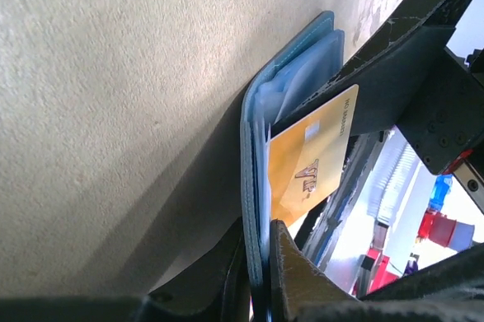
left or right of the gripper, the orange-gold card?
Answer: right
